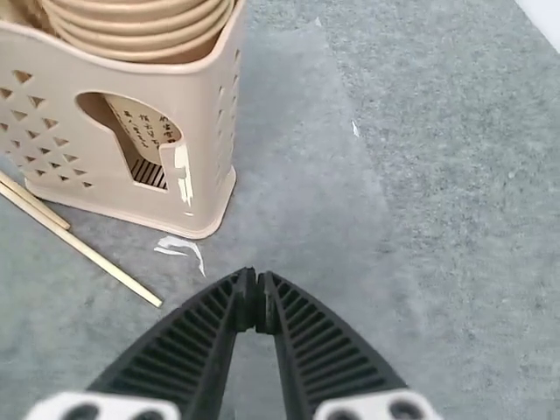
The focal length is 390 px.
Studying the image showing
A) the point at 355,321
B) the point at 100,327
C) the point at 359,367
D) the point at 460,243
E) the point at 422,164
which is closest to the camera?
the point at 359,367

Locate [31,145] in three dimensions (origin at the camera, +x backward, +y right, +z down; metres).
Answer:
(-0.226, -0.147, -0.037)

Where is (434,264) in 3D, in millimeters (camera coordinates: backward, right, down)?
(-304, 112, 42)

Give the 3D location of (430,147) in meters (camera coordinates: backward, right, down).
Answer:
(-0.360, 0.130, -0.057)

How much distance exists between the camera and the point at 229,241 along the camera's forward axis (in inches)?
11.35

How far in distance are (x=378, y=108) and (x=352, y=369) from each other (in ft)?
1.058

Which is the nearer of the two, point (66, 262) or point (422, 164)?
point (66, 262)

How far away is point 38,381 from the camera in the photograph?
0.229 metres

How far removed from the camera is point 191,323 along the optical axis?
9.8 cm

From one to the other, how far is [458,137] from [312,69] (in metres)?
0.153

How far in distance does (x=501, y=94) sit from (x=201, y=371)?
430mm

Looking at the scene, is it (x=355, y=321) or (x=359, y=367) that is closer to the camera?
(x=359, y=367)

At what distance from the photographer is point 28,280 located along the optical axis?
25.5 cm

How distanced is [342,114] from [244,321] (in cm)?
28.2

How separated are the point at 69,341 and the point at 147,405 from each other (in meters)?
0.206

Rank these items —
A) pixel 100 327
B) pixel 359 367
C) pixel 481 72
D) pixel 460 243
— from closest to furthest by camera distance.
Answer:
pixel 359 367 < pixel 100 327 < pixel 460 243 < pixel 481 72

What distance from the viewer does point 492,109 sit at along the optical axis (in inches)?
15.56

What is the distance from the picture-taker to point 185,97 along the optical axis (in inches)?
6.27

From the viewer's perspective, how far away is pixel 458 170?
0.351 metres

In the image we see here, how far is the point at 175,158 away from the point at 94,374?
0.463ft

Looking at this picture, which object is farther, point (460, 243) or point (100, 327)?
point (460, 243)

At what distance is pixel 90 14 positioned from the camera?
132 millimetres

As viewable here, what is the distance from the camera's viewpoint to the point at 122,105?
177 millimetres
